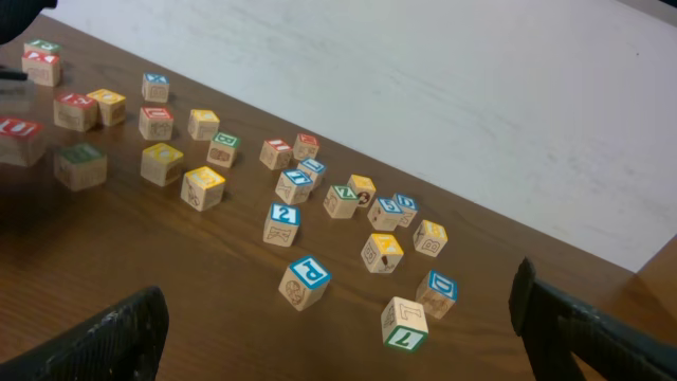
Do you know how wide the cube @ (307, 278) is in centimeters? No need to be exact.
4 cm
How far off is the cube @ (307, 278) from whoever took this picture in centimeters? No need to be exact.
29 cm
